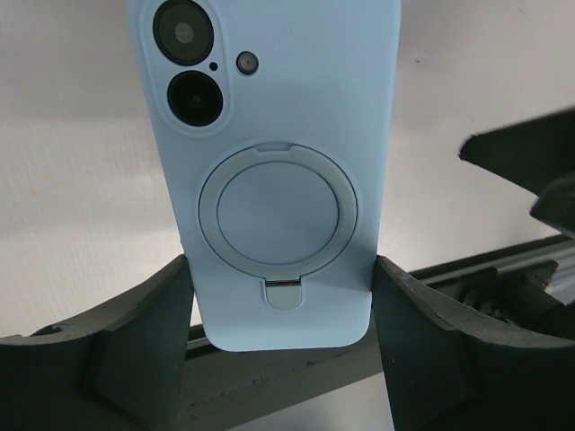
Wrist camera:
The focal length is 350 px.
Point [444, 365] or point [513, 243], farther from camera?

Point [513, 243].

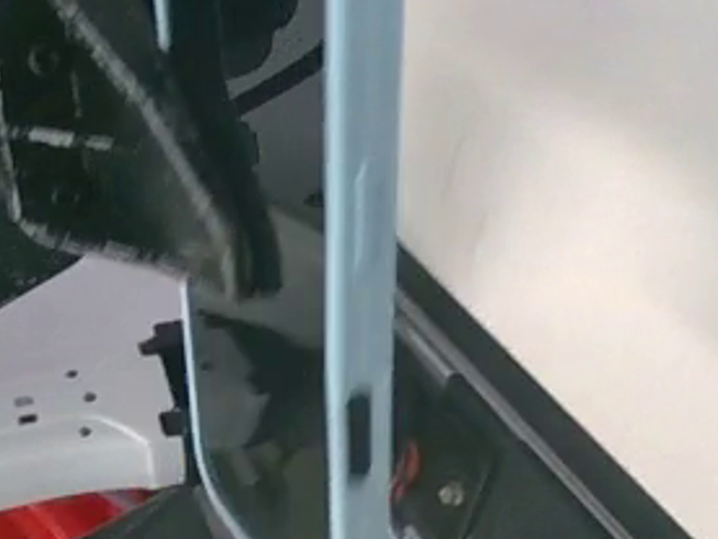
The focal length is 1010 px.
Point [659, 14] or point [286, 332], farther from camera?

Point [659, 14].

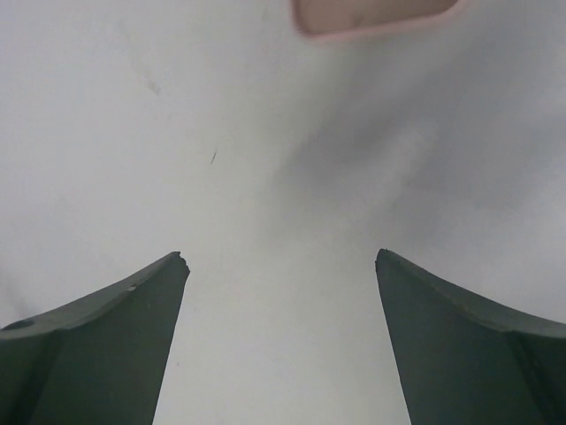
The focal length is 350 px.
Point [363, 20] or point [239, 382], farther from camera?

Point [239, 382].

